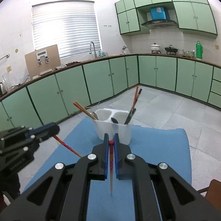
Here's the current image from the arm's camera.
Prompt: Estimate the distance that separates the point at <49, 145> and the blue mat located at <158, 145>.
(A) 127.4 centimetres
(B) 209.9 centimetres
Response: A

Prompt: From the viewpoint of this shot, is the point at <104, 95> under 80 centimetres away?
(A) Yes
(B) No
Response: B

Prompt: Compute the depth of the blue mat located at <158, 145> in camera coordinates.
(A) 37.1 centimetres
(B) 73.2 centimetres
Response: A

Prompt: how about the point at <37, 70>, is it farther than 68 centimetres from the camera
(A) Yes
(B) No
Response: A

Prompt: Report the depth value at the point at <121, 65>.
(A) 132.4 centimetres
(B) 189.1 centimetres
(C) 65.0 centimetres
(D) 92.7 centimetres
Response: B

Prompt: If I'm looking through this camera, how far away is the point at <82, 60>?
(A) 741.5 centimetres
(B) 189.6 centimetres
(C) 375.0 centimetres
(D) 95.9 centimetres
Response: B

Prompt: I need to know: is the point at <49, 145> over 50 centimetres from the camera?
(A) Yes
(B) No
Response: A

Prompt: Give me the depth of the point at <155, 133>.
(A) 74.6 centimetres
(B) 43.5 centimetres
(C) 219.7 centimetres
(D) 128.0 centimetres
Response: B

